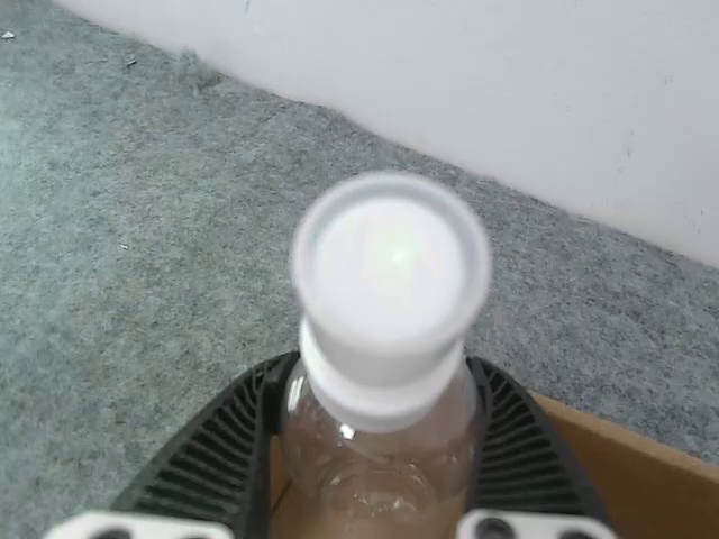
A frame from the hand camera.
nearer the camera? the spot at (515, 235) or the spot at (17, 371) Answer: spot at (17, 371)
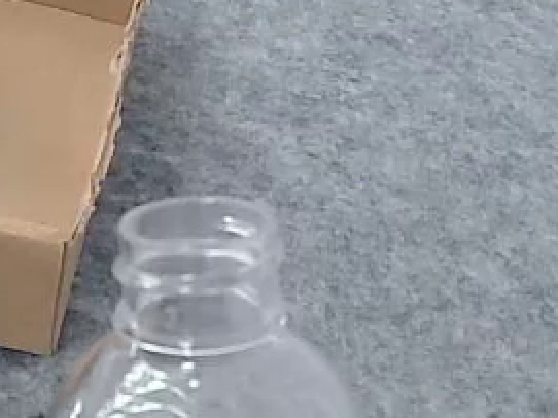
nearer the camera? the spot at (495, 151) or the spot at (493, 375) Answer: spot at (493, 375)
